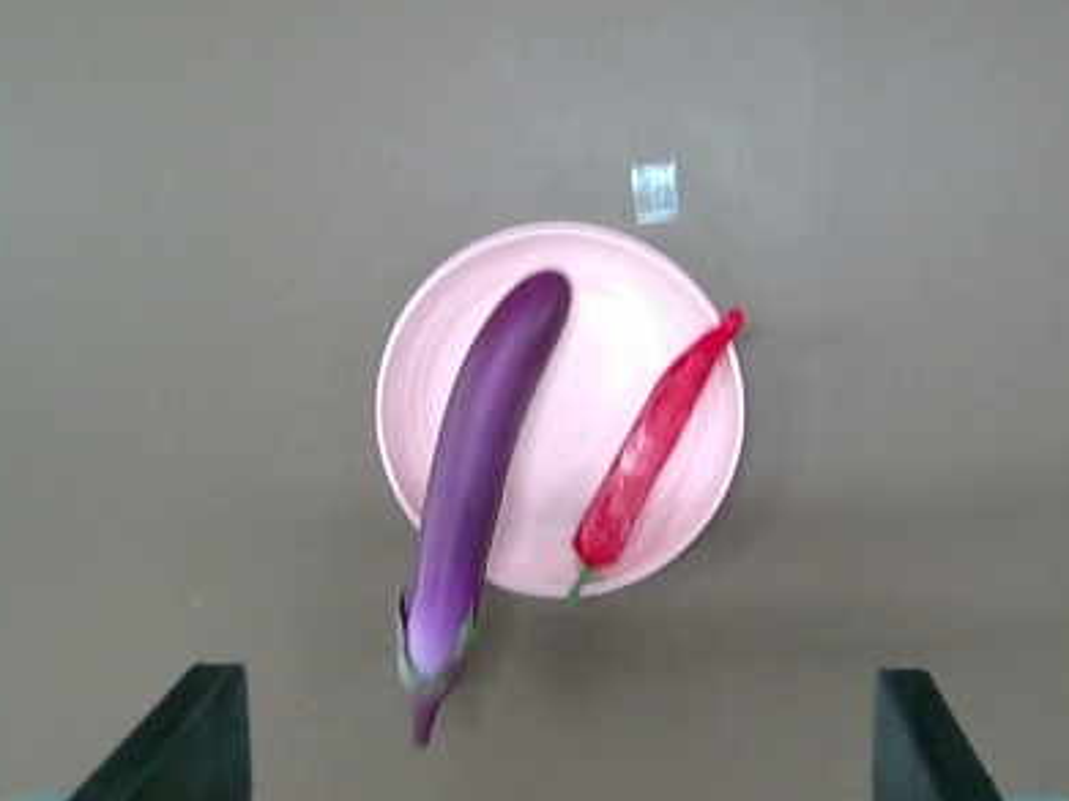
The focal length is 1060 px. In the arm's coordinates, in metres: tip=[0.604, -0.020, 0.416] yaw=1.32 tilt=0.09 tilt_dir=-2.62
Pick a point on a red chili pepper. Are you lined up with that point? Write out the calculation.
Red chili pepper: pixel (662, 416)
Going straight down, the gripper lands at: (661, 390)
Offset right in the picture ≈ 0.001 m
Offset up in the picture ≈ -0.014 m
Picture right, in the arm's axes = (cos(yaw), sin(yaw)) = (cos(1.32), sin(1.32)) = (0.248, 0.969)
Picture up, in the arm's axes = (-sin(yaw), cos(yaw)) = (-0.969, 0.248)
Move = offset right × picture right + offset up × picture up = 0.001 × (0.248, 0.969) + (-0.014) × (-0.969, 0.248) = (0.014, -0.003) m
New position = tip + move = (0.604, -0.020) + (0.014, -0.003) = (0.618, -0.023) m
Length of the move = √(0.014² + (-0.003)²) = 0.014 m
Lined up (within 0.02 m)? 0.014 < 0.02, so yes
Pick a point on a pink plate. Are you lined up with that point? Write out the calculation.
Pink plate: pixel (638, 313)
Going straight down, the gripper lands at: (661, 390)
Offset right in the picture ≈ -0.012 m
Offset up in the picture ≈ 0.039 m
Picture right, in the arm's axes = (cos(yaw), sin(yaw)) = (cos(1.32), sin(1.32)) = (0.248, 0.969)
Picture up, in the arm's axes = (-sin(yaw), cos(yaw)) = (-0.969, 0.248)
Move = offset right × picture right + offset up × picture up = -0.012 × (0.248, 0.969) + 0.039 × (-0.969, 0.248) = (-0.041, -0.002) m
New position = tip + move = (0.604, -0.020) + (-0.041, -0.002) = (0.563, -0.022) m
Length of the move = √((-0.041)² + (-0.002)²) = 0.041 m
Lined up (within 0.02 m)? 0.041 ≥ 0.02, so no
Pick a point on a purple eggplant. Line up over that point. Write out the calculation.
Purple eggplant: pixel (498, 375)
Going straight down, the gripper lands at: (661, 390)
Offset right in the picture ≈ -0.081 m
Offset up in the picture ≈ 0.010 m
Picture right, in the arm's axes = (cos(yaw), sin(yaw)) = (cos(1.32), sin(1.32)) = (0.248, 0.969)
Picture up, in the arm's axes = (-sin(yaw), cos(yaw)) = (-0.969, 0.248)
Move = offset right × picture right + offset up × picture up = -0.081 × (0.248, 0.969) + 0.010 × (-0.969, 0.248) = (-0.030, -0.076) m
New position = tip + move = (0.604, -0.020) + (-0.030, -0.076) = (0.574, -0.096) m
Length of the move = √((-0.030)² + (-0.076)²) = 0.082 m
Already lined up (within 0.02 m)? 0.082 ≥ 0.02, so no
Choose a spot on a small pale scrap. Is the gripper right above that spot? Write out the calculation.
Small pale scrap: pixel (657, 176)
Going straight down, the gripper lands at: (661, 390)
Offset right in the picture ≈ 0.000 m
Offset up in the picture ≈ 0.114 m
Picture right, in the arm's axes = (cos(yaw), sin(yaw)) = (cos(1.32), sin(1.32)) = (0.248, 0.969)
Picture up, in the arm's axes = (-sin(yaw), cos(yaw)) = (-0.969, 0.248)
Move = offset right × picture right + offset up × picture up = 0.000 × (0.248, 0.969) + 0.114 × (-0.969, 0.248) = (-0.110, 0.028) m
New position = tip + move = (0.604, -0.020) + (-0.110, 0.028) = (0.494, 0.008) m
Length of the move = √((-0.110)² + 0.028²) = 0.114 m
Lined up (within 0.02 m)? 0.114 ≥ 0.02, so no
